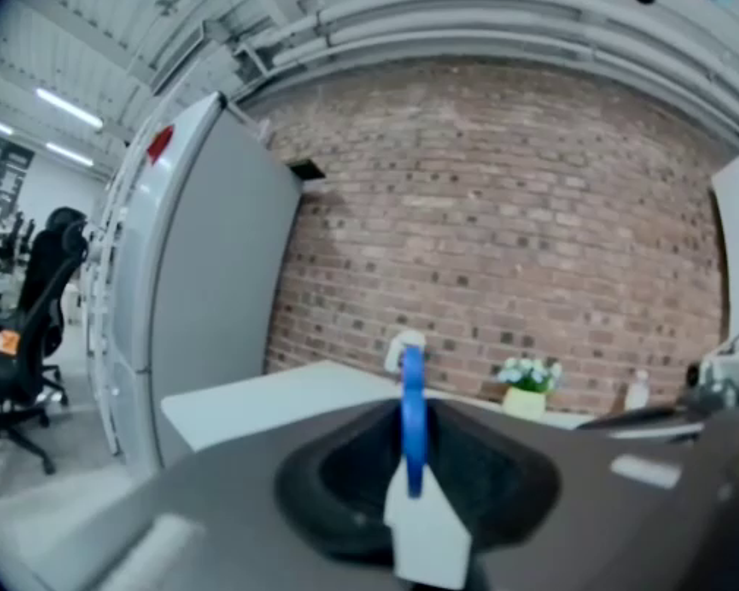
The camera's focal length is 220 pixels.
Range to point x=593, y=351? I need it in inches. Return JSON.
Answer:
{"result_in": 20.0}
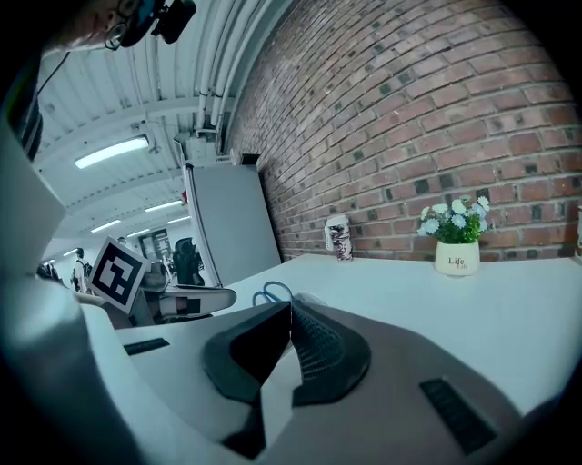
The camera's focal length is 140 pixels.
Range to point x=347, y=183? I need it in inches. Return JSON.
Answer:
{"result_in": 20.5}
